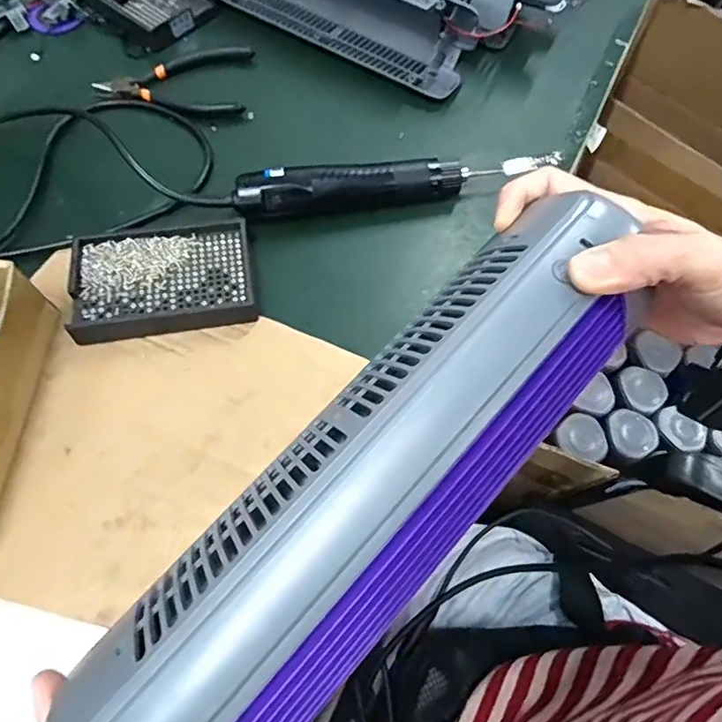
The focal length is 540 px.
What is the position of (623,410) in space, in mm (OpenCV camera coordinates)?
(401, 76, 811)

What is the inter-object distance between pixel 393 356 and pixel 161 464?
21.4cm

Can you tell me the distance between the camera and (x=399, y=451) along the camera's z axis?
0.21m

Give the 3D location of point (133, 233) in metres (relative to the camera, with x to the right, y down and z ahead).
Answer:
(-0.183, -0.103, 0.433)

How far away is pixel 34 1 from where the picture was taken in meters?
0.56

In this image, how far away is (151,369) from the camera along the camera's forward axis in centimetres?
40.5

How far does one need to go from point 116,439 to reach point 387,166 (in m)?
0.30

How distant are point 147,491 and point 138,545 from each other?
1.35 inches

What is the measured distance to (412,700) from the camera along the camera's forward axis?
40.7 centimetres

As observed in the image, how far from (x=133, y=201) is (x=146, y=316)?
13.0cm

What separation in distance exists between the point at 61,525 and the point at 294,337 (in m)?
0.20

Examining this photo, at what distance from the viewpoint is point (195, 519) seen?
364 millimetres

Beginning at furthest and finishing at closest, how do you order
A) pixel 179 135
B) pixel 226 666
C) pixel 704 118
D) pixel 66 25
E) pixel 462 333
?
pixel 704 118 → pixel 66 25 → pixel 179 135 → pixel 462 333 → pixel 226 666

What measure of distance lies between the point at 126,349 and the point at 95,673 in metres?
0.26

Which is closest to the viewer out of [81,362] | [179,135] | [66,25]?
[81,362]

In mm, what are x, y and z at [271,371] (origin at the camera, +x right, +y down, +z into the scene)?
(-67, 7, 404)

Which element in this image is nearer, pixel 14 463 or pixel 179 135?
pixel 14 463

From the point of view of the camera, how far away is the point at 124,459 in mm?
374

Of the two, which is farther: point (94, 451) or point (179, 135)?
point (179, 135)

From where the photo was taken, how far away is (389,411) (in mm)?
213

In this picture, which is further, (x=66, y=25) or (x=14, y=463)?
(x=66, y=25)

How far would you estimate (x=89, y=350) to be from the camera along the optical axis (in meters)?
0.41

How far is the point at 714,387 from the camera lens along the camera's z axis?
28.3cm
